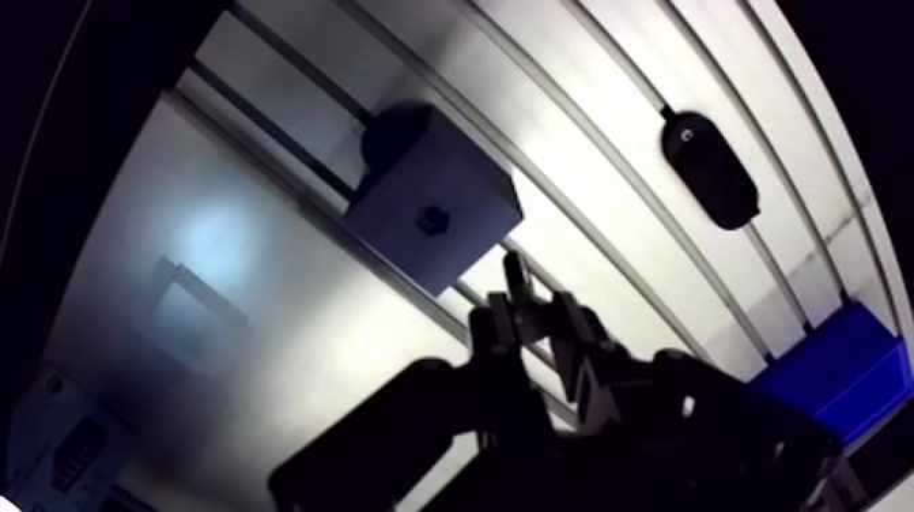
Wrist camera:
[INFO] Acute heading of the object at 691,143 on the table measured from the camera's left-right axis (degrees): 44
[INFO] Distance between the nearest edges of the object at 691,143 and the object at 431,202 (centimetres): 11
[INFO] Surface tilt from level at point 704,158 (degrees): 12
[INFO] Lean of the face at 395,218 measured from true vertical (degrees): 89
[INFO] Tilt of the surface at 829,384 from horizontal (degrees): 89
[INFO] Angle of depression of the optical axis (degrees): 64
